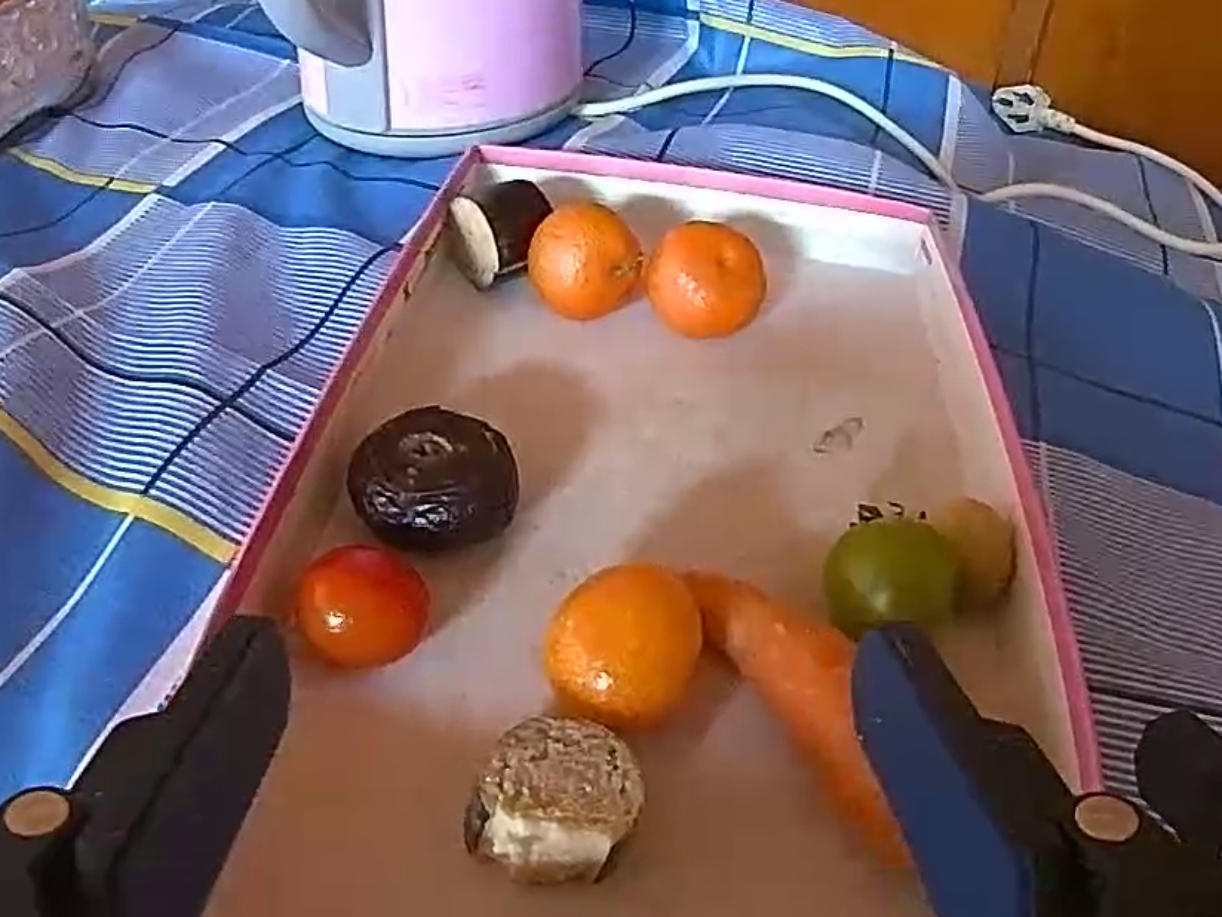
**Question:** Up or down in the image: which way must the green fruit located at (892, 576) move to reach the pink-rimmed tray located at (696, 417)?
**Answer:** up

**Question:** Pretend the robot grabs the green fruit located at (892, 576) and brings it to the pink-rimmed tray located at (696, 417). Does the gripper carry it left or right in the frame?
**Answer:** left

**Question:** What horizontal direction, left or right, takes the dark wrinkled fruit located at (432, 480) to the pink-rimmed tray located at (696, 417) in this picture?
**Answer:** right

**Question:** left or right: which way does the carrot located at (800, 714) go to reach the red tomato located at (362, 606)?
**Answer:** left

